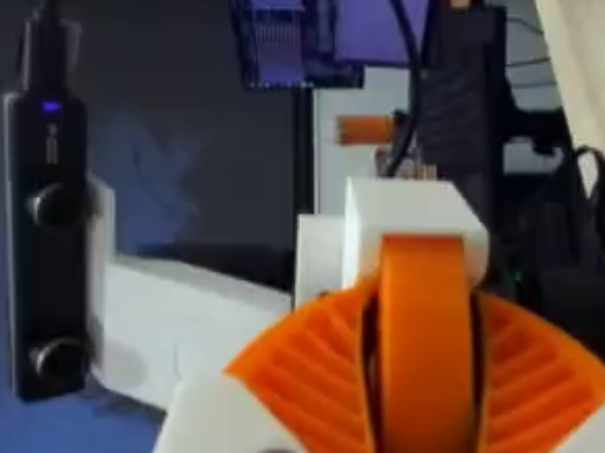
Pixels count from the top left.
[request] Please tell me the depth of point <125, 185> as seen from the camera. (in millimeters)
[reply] The depth is 1879 mm.
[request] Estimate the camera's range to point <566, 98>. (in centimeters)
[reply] Somewhere near 57 cm.
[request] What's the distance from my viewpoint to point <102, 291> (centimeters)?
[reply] Depth: 32 cm.
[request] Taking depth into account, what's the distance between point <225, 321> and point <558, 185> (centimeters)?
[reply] About 35 cm apart.
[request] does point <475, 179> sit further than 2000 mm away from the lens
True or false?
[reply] false
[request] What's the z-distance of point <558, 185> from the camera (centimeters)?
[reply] It's 57 cm away.
